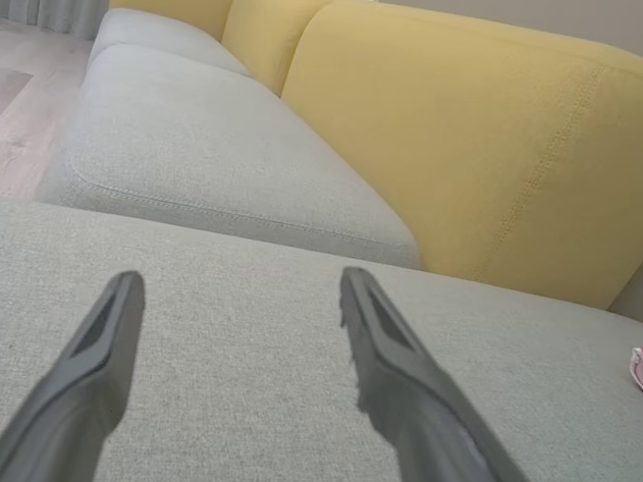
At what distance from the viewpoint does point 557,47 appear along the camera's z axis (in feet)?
2.504

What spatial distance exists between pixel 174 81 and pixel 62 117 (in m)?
0.906

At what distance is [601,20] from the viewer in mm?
1044

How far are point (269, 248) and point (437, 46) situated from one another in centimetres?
64.0

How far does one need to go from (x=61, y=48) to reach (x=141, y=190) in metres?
2.749

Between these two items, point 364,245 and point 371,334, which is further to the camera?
point 364,245

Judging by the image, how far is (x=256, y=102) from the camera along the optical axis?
3.904ft

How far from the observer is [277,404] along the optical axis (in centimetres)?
29.0

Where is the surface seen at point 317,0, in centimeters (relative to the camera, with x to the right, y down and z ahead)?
(-1.5, -79.9, 166.9)

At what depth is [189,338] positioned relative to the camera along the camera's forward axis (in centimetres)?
31.0

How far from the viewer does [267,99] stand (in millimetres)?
1305

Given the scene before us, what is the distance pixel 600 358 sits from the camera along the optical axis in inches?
20.75

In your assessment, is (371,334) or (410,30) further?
(410,30)

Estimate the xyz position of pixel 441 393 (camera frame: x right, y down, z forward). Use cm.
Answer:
(1.7, 2.2, 7.7)

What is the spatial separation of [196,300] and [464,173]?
0.572 meters

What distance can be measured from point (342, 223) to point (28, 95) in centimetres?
168.9

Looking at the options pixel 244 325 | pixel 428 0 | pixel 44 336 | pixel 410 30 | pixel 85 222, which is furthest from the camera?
pixel 428 0

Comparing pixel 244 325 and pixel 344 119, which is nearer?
pixel 244 325

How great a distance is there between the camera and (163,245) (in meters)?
0.416

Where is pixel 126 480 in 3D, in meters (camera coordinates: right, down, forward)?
(-0.087, 0.109, 0.213)

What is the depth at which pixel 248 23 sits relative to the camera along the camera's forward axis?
7.147ft

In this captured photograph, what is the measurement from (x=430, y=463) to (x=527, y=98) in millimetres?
758

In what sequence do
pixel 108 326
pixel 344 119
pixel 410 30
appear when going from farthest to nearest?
pixel 344 119, pixel 410 30, pixel 108 326
